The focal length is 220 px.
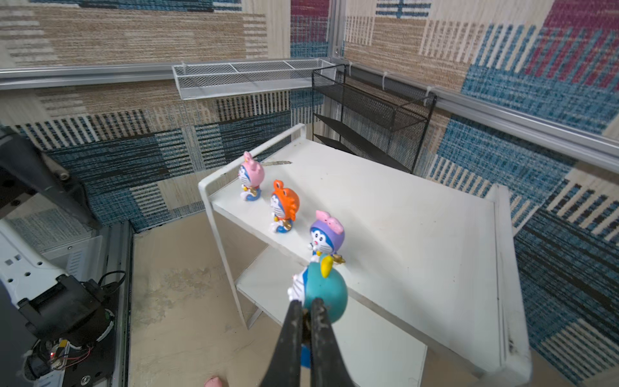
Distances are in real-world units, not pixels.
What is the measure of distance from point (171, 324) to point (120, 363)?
0.09 meters

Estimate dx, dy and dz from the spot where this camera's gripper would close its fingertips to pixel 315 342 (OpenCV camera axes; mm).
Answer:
(4, -4, -24)

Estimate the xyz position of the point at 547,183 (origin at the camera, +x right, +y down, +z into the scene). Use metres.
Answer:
(0.429, -0.011, 0.387)

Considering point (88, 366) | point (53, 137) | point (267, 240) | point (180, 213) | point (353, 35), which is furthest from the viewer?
point (180, 213)

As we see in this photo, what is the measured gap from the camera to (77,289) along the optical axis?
0.37 metres

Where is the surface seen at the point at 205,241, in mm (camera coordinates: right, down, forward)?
(-292, 139, 633)

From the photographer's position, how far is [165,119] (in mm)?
600

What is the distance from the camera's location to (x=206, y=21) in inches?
21.08

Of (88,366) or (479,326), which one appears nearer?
(479,326)

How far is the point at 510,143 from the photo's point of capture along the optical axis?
41.5 centimetres

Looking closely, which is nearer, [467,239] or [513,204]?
[467,239]

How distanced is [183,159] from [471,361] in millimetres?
751

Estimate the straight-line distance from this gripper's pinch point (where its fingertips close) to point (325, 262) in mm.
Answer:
23

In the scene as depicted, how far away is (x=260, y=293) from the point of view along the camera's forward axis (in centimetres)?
35.2

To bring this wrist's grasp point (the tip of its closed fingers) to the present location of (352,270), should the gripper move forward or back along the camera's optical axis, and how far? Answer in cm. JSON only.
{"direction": "forward", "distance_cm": 9.8}

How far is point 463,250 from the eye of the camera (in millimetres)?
211

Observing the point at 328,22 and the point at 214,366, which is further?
the point at 328,22

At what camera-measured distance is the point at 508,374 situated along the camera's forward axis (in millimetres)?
125

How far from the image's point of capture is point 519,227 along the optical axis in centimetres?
44.1

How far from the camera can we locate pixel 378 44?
58.9 centimetres

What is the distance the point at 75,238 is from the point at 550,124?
1090mm

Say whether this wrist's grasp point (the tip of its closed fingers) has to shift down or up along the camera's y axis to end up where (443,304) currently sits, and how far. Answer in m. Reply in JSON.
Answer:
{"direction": "down", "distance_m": 0.034}

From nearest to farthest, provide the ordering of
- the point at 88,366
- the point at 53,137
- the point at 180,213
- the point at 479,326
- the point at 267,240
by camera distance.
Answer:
the point at 479,326 → the point at 267,240 → the point at 88,366 → the point at 53,137 → the point at 180,213

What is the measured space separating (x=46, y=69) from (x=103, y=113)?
0.11 metres

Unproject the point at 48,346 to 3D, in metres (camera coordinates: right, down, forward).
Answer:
(-0.487, 0.276, 0.411)

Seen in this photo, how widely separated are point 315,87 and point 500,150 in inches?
18.33

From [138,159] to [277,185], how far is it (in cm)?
61.2
